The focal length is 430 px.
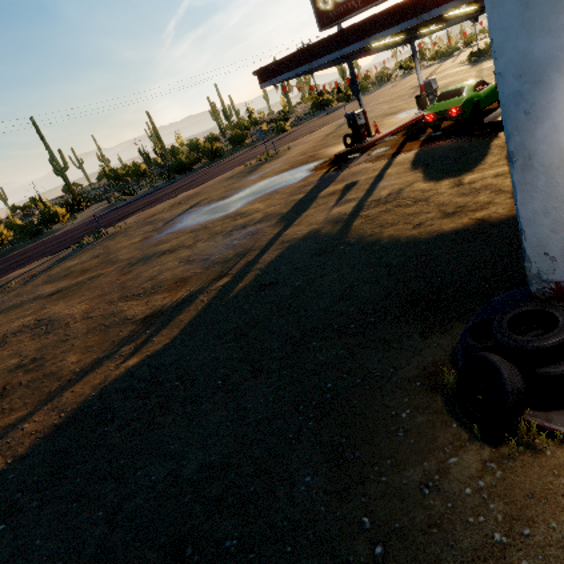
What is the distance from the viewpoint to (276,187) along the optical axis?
61.4ft

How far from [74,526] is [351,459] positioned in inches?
126

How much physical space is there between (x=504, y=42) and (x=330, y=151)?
2040 centimetres

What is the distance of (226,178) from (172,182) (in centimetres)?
1062

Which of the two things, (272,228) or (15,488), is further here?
(272,228)

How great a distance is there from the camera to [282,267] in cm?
973

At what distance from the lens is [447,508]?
3.30 m

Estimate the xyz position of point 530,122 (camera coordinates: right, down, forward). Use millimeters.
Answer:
(2008, -1298, 3238)

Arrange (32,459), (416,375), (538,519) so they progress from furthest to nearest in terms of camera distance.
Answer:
(32,459) > (416,375) > (538,519)

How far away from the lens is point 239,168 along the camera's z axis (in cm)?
2834

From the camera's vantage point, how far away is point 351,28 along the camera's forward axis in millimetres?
15135

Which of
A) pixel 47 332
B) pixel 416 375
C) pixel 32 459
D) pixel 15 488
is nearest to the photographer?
pixel 416 375

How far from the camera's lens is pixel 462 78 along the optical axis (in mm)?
33846

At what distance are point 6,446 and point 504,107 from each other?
8346mm

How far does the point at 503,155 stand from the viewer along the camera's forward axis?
1104 cm

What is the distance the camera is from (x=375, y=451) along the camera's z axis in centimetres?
414

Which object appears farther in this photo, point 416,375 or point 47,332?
point 47,332

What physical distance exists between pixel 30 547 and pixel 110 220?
23.7 meters

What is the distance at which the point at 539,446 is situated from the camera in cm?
328

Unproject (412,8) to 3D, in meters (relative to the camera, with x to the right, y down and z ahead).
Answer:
(4.31, -8.97, 13.45)

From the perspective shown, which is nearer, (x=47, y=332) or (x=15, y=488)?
(x=15, y=488)

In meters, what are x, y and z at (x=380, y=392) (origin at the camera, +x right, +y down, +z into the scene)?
(1.14, 1.26, 4.79)

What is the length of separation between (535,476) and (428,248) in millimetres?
4985
